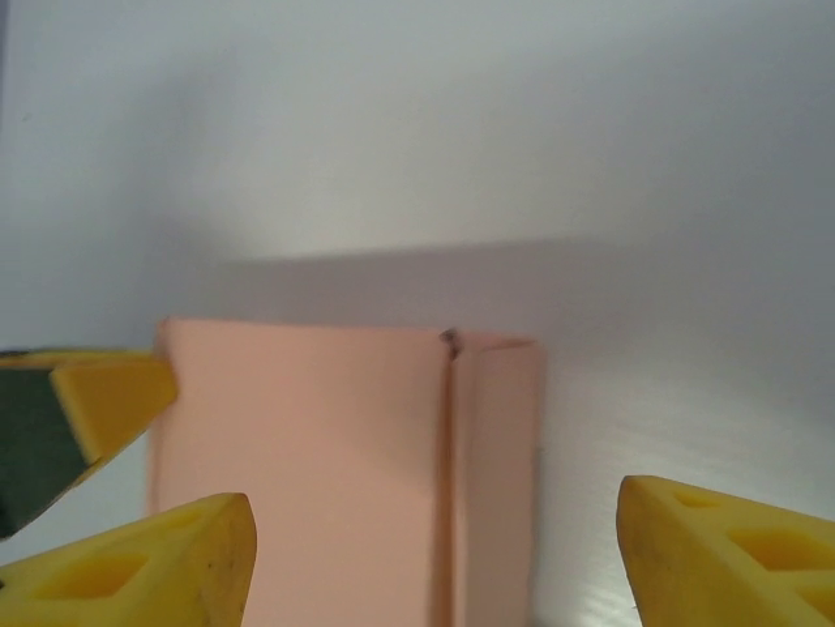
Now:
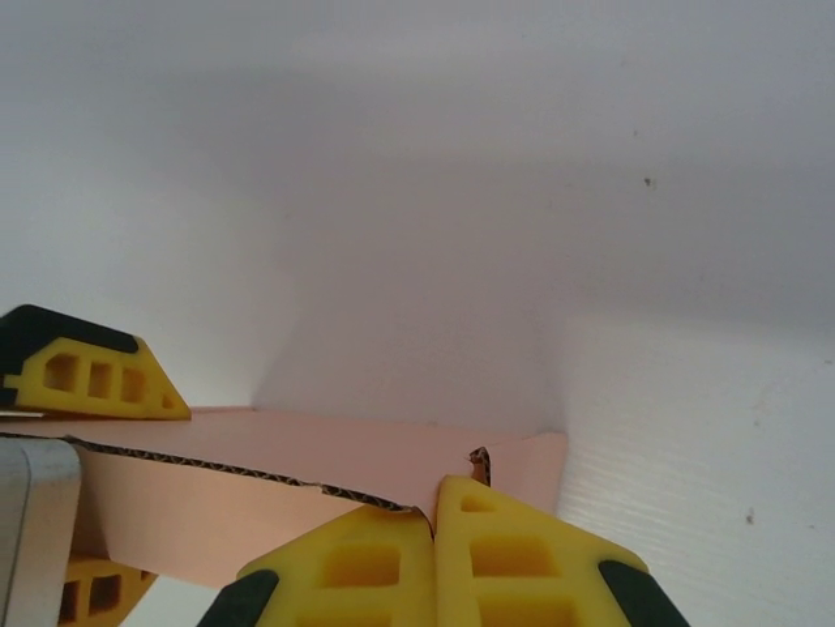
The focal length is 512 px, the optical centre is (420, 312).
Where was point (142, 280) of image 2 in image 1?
[203, 275]
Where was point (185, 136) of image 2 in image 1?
[231, 104]
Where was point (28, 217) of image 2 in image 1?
[111, 223]
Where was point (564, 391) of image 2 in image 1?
[761, 394]
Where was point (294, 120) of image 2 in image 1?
[337, 54]
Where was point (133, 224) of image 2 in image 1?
[192, 214]
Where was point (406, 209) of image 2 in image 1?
[482, 138]
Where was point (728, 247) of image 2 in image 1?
out of view
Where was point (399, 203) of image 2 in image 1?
[473, 130]
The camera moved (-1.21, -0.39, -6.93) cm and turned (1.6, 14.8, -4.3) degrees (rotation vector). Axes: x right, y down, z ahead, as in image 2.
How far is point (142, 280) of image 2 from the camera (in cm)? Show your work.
In image 1: (203, 275)
Lens distortion: small
Without the rotation = (203, 275) rotated by (-1.6, -14.8, 4.3) degrees = (28, 260)
Disparity in x = 28 − 142 = -114 px
Pixels from centre = 28 − 420 = -392 px
Depth = (focal length × move right − pixels from centre × move ahead) ÷ disparity = (512 × (-1.21) − (-392) × (-6.93)) ÷ (-114) = (-619.52 − 2716.56) ÷ (-114) = -3336.08 ÷ (-114) = 29.3 cm
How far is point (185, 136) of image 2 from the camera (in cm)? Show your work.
In image 1: (231, 104)
Lens distortion: small
Without the rotation = (231, 104) rotated by (-1.6, -14.8, 4.3) degrees = (84, 72)
Disparity in x = 84 − 185 = -101 px
Pixels from centre = 84 − 420 = -336 px
Depth = (focal length × move right − pixels from centre × move ahead) ÷ disparity = (512 × (-1.21) − (-336) × (-6.93)) ÷ (-101) = (-619.52 − 2328.48) ÷ (-101) = -2948 ÷ (-101) = 29.2 cm
